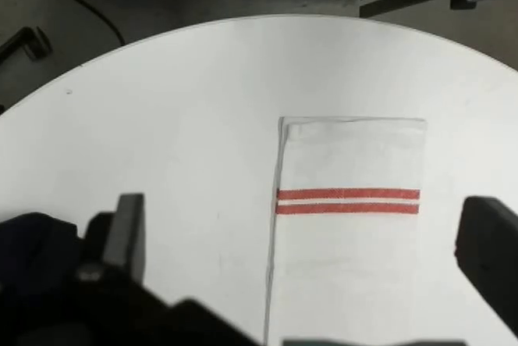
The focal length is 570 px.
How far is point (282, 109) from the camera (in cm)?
57.3
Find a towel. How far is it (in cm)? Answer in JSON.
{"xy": [346, 244], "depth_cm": 58.5}
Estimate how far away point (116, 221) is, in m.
0.139
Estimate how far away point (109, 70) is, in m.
0.557
